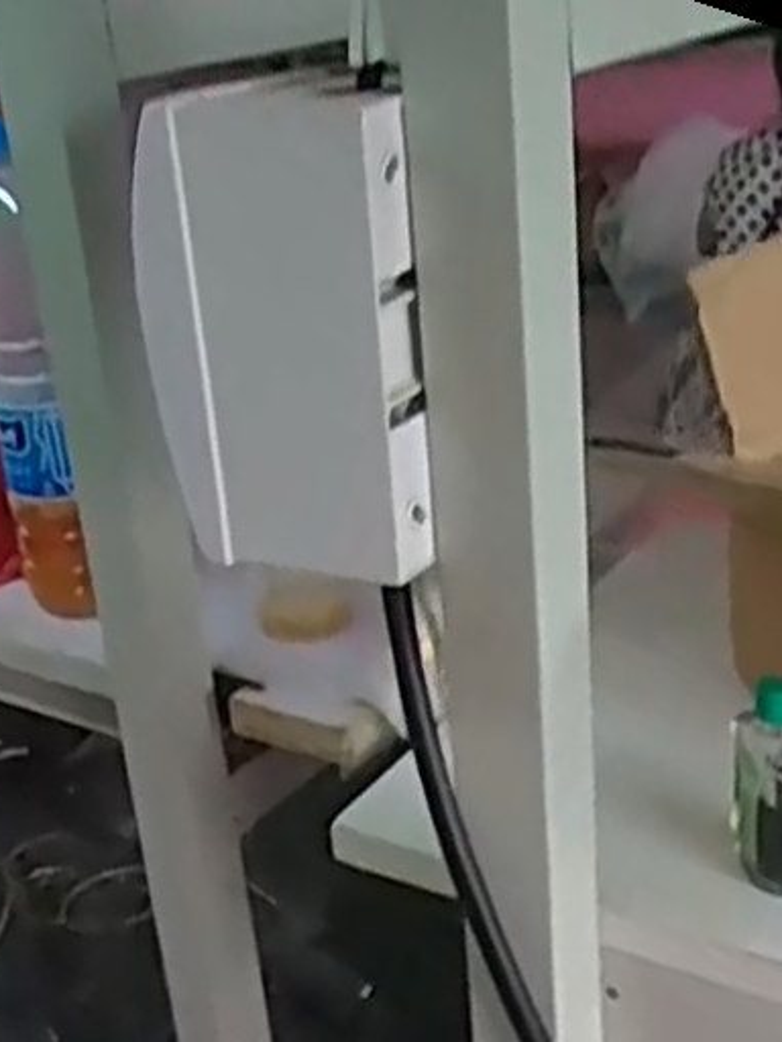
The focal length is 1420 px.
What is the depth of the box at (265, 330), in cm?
38.6
